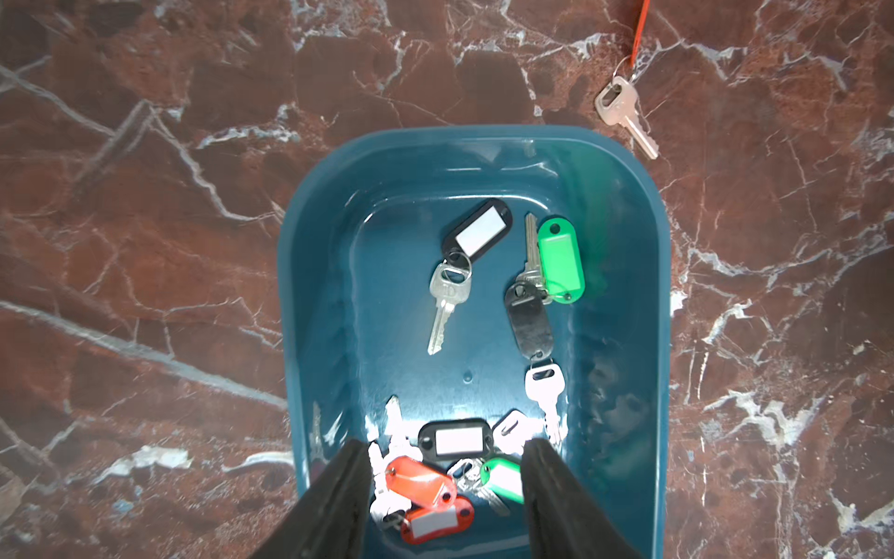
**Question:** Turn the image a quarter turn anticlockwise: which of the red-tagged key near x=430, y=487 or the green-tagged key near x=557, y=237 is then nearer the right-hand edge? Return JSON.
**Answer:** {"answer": "the red-tagged key"}

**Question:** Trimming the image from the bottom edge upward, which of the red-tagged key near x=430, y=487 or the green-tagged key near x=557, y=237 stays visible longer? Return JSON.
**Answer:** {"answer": "the green-tagged key"}

